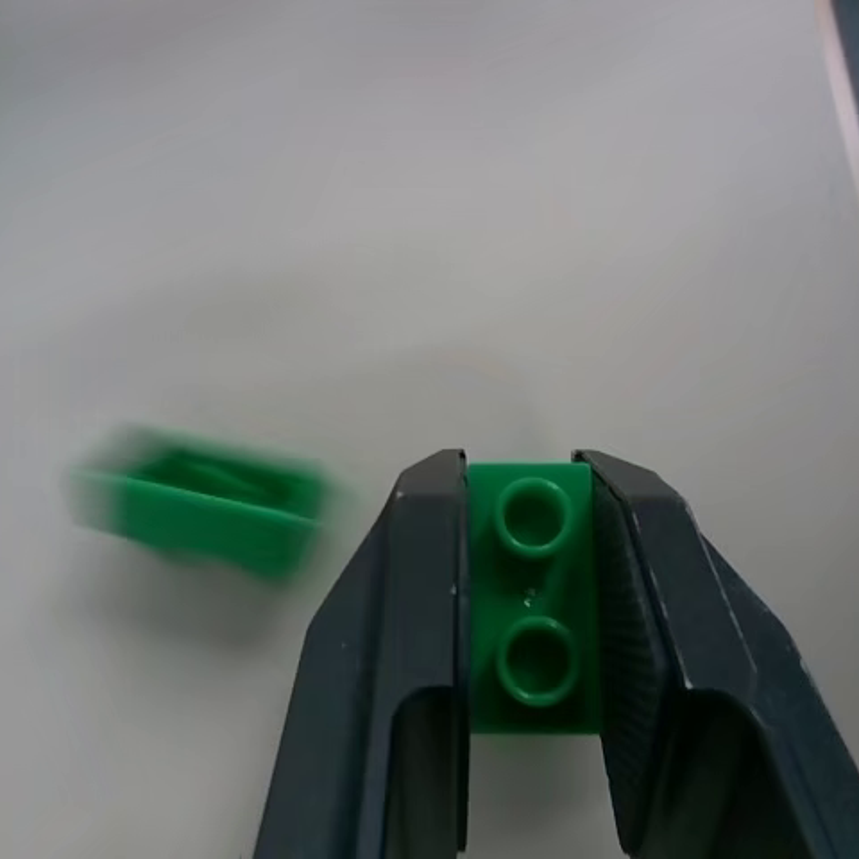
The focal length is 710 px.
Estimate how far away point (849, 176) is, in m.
0.14
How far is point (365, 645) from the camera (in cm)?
6.4
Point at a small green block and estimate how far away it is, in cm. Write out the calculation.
Position in the image: (527, 607)
Edges: (535, 464), (535, 732)
Span in pixels = 732 - 464 = 268 px
Real span ≈ 3.1 cm
Distance = focal length * real span / span in pixels = 710 * 3.1 / 268 = 8.2 cm
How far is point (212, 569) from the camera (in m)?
0.11
